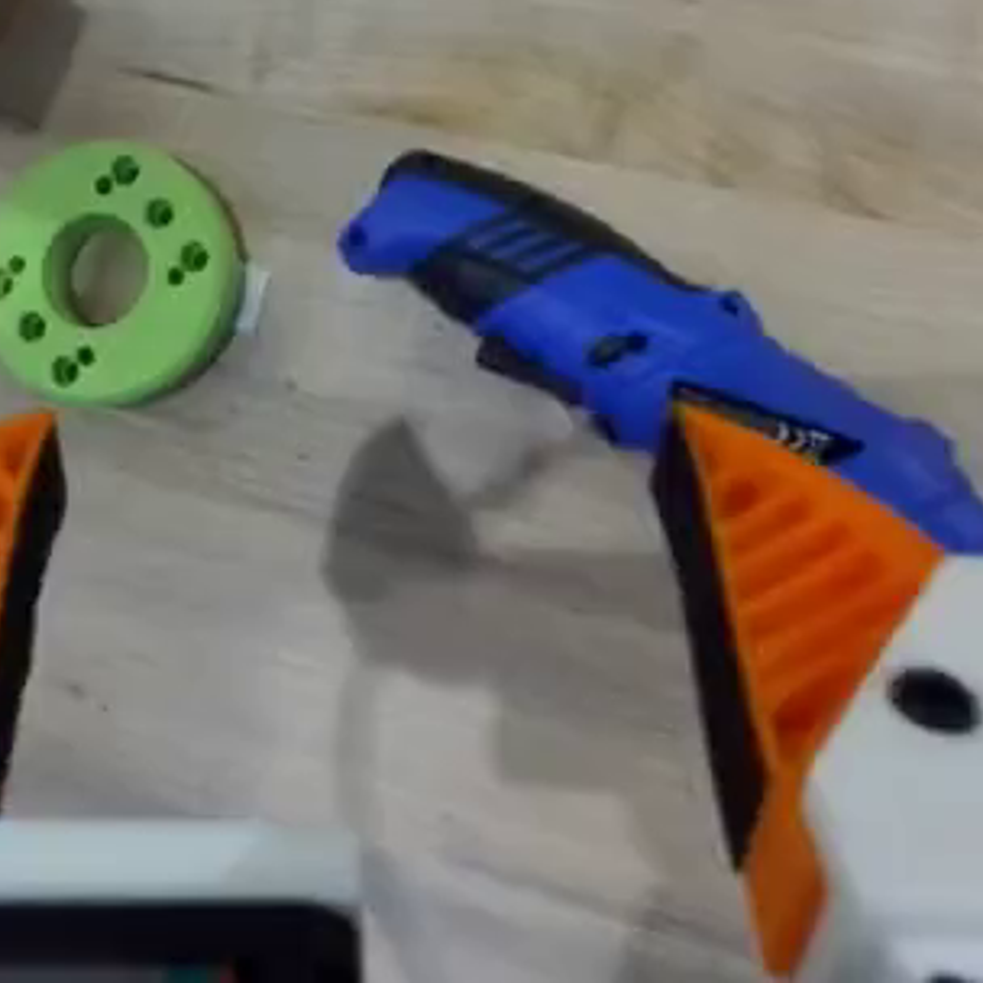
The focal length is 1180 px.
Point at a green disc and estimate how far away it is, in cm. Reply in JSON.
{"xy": [98, 189], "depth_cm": 39.7}
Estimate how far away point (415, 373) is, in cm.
38.6
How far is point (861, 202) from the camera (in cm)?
36.2
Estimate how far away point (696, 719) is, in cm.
36.2
